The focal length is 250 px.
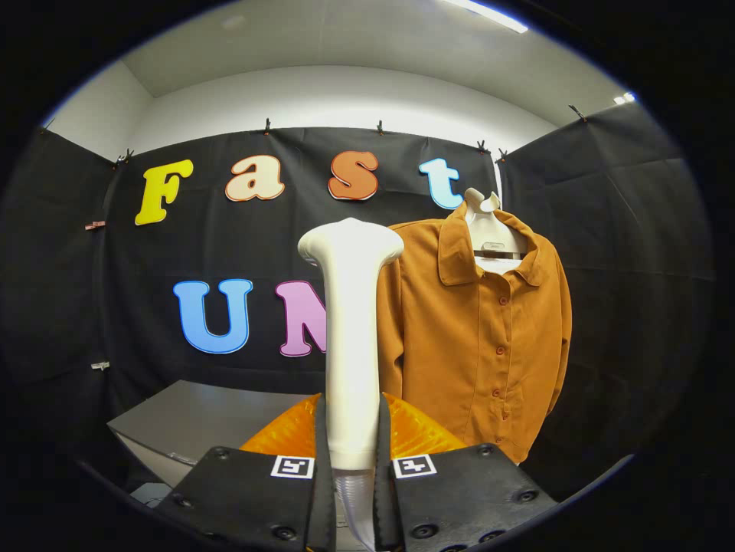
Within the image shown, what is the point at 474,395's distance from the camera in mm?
379

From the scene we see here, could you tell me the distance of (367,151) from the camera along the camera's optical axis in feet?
3.249

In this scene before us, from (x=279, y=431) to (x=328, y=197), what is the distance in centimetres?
96.9

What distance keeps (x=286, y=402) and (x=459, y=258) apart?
1.568 ft

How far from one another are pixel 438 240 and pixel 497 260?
0.399 feet

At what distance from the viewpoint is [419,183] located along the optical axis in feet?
3.375

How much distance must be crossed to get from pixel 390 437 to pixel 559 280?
1.771 feet

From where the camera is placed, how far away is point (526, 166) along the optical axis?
952mm

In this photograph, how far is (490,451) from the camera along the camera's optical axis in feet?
0.191

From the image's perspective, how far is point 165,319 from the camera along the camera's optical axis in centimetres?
71.7

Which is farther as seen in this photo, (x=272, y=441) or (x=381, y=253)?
(x=381, y=253)

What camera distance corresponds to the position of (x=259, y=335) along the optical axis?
0.823 m

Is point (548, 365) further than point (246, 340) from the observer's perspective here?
No

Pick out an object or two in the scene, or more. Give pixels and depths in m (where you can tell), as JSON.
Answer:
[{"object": "white hanger", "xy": [488, 230]}, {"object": "grey table", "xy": [196, 418], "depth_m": 0.328}, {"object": "clear ribbed hose", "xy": [355, 502]}, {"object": "steamer", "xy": [350, 337], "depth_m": 0.127}]

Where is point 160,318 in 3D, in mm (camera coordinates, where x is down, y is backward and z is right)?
(178, -709, -794)

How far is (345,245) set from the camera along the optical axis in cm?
15.1

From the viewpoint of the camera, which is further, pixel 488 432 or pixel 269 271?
pixel 269 271

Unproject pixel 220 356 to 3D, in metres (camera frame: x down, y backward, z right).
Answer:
(0.340, -0.770, -0.545)
